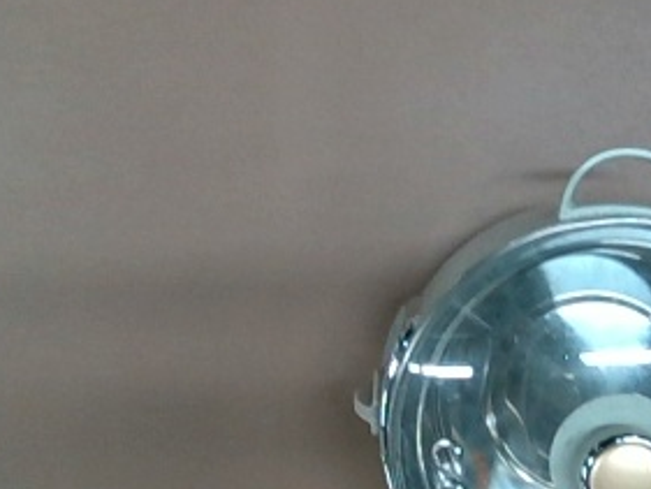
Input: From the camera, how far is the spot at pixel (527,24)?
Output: 572 millimetres
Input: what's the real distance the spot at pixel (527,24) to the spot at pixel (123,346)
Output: 345 millimetres
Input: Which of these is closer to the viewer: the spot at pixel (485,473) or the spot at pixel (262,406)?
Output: the spot at pixel (485,473)
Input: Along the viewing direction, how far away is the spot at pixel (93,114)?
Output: 624 millimetres
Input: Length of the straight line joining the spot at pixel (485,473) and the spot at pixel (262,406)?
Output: 166 millimetres
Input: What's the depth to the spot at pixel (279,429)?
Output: 619 millimetres
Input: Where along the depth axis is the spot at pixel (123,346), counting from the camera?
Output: 633 millimetres
